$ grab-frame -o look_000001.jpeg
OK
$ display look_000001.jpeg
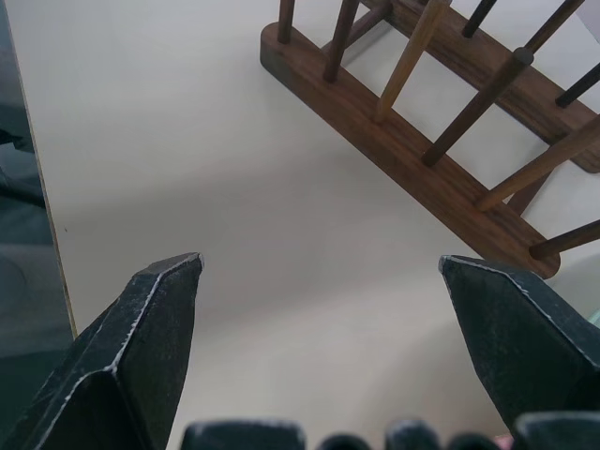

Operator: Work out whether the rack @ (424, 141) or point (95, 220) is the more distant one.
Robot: I'd go with the rack @ (424, 141).
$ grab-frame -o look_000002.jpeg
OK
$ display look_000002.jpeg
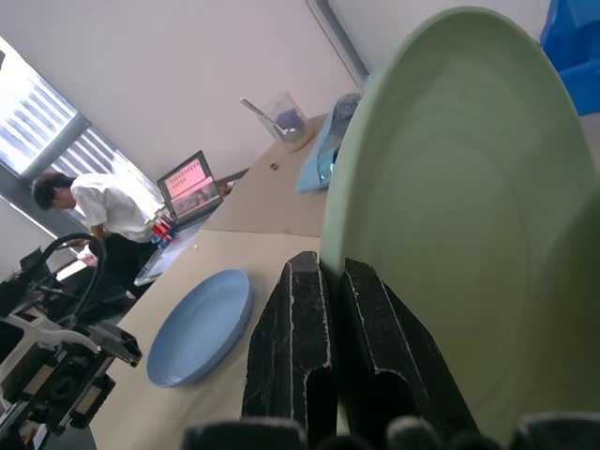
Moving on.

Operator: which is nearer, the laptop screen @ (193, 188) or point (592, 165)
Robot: It's point (592, 165).
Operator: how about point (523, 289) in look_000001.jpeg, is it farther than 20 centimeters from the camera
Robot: no
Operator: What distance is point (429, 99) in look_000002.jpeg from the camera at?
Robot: 12.7 centimeters from the camera.
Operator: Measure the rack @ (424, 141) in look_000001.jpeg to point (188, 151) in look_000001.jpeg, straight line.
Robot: About 13.5 centimeters apart.
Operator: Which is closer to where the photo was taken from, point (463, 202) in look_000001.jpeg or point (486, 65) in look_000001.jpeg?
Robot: Point (463, 202) in look_000001.jpeg is the nearer one.
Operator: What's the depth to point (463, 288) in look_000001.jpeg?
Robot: That's 9.1 centimeters.
